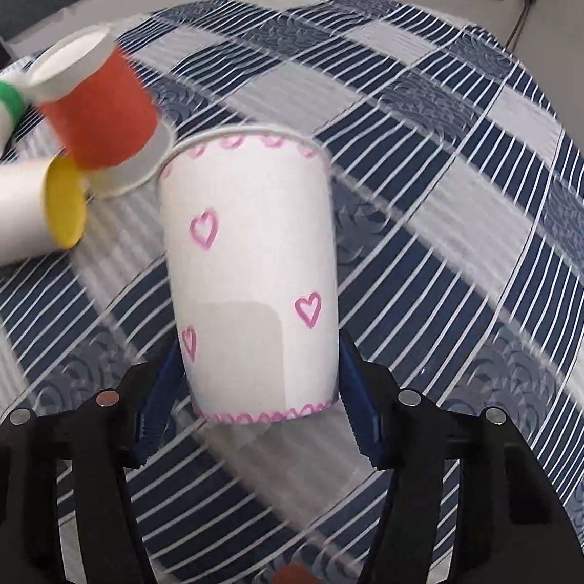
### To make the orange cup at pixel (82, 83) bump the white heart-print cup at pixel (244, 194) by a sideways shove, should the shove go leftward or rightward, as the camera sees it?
rightward

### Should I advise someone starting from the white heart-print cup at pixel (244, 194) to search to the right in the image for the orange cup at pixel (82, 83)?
no

